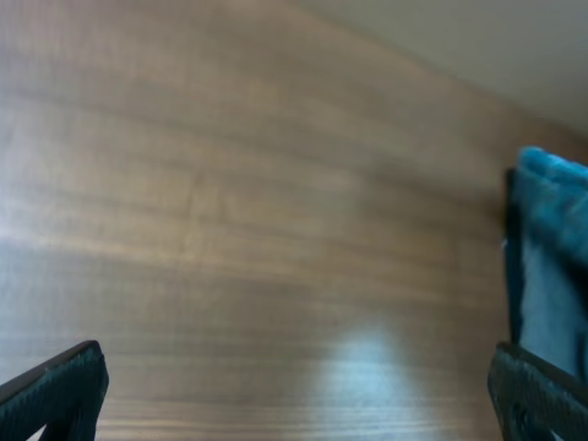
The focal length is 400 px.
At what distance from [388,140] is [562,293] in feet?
1.131

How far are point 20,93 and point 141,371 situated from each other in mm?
275

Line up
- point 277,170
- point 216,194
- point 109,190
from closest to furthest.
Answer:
1. point 109,190
2. point 216,194
3. point 277,170

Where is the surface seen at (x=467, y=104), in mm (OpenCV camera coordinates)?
(293, -196, 664)

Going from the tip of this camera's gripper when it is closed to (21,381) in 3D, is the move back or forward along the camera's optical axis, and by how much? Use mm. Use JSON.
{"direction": "back", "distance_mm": 23}

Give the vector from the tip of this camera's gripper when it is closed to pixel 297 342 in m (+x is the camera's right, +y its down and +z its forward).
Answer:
(0.002, 0.095, 0.324)

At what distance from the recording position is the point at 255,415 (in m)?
0.382

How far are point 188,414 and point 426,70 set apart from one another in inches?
23.27

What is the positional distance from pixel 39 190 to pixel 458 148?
562 mm

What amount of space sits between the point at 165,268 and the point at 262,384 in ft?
0.484

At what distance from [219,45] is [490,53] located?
419 mm

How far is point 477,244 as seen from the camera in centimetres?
58.4

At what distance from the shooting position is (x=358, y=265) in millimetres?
480

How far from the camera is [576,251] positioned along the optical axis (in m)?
0.569

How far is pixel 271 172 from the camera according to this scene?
46.0cm

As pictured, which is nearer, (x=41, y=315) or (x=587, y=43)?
(x=41, y=315)

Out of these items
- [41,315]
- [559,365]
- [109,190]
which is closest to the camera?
[41,315]

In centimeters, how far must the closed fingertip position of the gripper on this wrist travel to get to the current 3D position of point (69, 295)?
31.3

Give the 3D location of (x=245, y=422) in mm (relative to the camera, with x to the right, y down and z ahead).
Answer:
(-46, 191, 376)

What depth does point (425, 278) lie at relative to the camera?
0.522 meters

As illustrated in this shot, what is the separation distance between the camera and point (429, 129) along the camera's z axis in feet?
1.981

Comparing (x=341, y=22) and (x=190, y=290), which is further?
(x=341, y=22)

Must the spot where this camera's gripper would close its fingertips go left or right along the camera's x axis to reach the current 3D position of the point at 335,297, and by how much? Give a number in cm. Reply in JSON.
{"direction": "right", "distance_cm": 4.6}

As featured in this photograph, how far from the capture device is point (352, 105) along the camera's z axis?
54.4 cm

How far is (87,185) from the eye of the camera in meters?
0.370

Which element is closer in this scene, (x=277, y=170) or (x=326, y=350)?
(x=326, y=350)

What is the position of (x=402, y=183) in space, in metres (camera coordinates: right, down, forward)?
(0.150, -0.052, 0.548)
